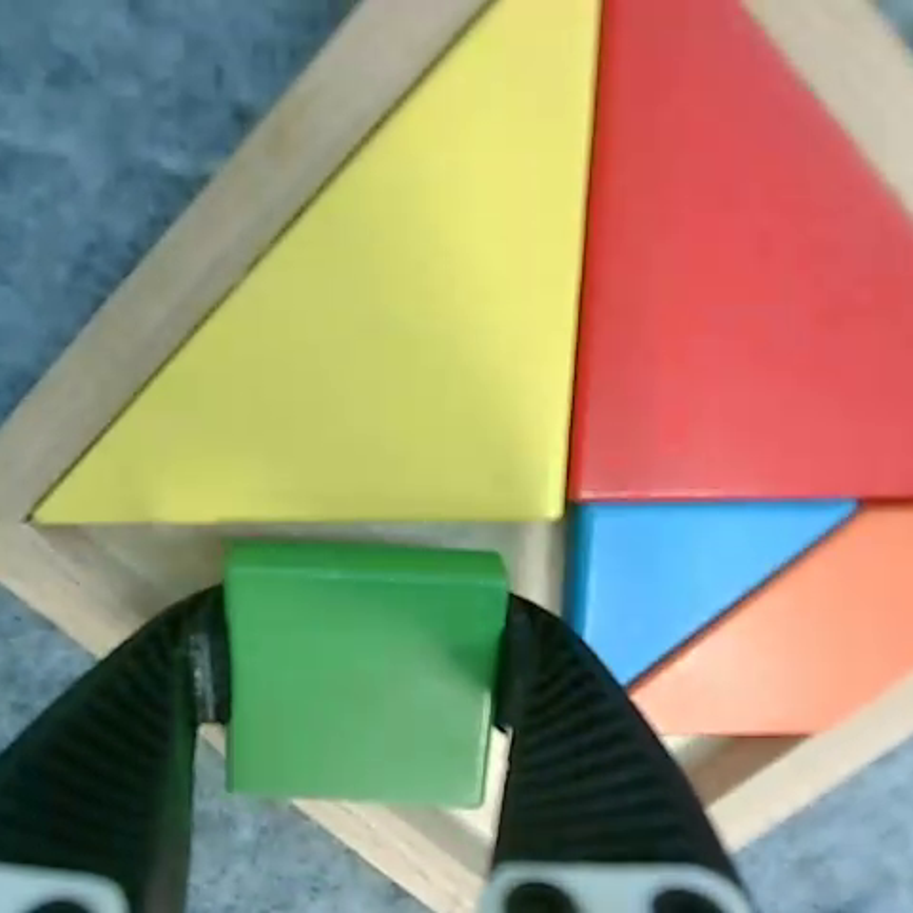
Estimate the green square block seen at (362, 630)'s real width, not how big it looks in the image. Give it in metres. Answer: 0.034 m
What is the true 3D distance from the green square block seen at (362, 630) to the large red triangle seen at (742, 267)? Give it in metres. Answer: 0.063 m
